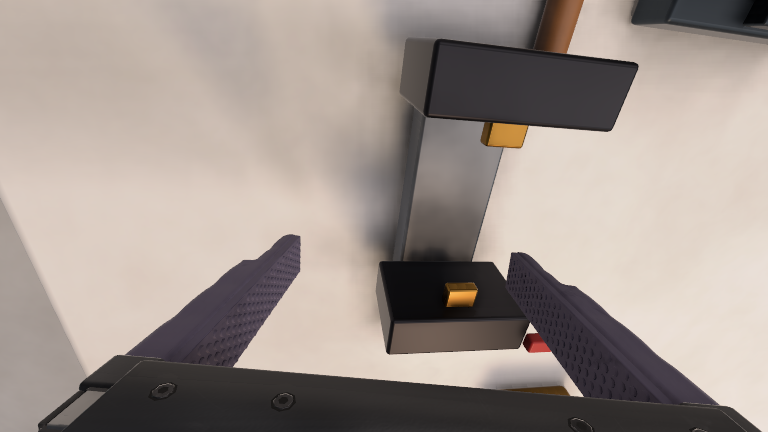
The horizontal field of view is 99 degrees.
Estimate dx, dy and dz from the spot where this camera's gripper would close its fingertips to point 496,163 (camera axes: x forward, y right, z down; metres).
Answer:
(0.059, 0.078, -0.070)

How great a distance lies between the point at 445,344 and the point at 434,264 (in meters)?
0.071

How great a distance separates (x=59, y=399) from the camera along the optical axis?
4.488ft

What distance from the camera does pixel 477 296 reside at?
0.264 metres

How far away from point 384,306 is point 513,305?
101 mm

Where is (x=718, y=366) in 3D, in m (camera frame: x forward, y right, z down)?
(0.525, 0.530, 0.239)

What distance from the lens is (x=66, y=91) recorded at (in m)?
0.229

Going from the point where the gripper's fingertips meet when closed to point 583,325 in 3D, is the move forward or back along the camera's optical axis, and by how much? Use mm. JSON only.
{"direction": "back", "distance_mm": 82}

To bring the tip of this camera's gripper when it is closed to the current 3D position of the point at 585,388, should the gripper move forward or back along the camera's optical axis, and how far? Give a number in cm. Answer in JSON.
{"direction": "back", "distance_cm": 8.6}

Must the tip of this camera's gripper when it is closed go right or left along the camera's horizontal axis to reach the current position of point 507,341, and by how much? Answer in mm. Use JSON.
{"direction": "right", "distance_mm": 84}

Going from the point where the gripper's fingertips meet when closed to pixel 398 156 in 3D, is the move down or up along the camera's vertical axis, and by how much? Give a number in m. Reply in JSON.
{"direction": "up", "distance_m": 0.080}

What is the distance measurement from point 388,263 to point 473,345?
0.094 m

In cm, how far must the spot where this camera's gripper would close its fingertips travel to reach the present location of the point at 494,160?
12.0

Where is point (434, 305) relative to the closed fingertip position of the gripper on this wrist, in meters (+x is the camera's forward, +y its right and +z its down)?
(0.044, 0.026, 0.039)

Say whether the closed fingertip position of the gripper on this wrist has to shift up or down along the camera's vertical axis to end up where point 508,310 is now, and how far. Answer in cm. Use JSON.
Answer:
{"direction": "down", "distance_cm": 4.4}

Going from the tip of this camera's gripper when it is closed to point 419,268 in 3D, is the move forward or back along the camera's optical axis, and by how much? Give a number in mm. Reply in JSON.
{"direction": "forward", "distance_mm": 83}

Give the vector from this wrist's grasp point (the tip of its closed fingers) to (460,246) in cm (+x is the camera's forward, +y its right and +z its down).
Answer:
(9.4, 5.7, -0.1)

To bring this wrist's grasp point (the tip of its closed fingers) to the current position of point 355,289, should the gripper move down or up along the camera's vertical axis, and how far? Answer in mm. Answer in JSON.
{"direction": "down", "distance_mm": 49}

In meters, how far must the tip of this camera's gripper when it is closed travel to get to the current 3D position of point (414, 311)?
0.056

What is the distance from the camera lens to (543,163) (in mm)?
307
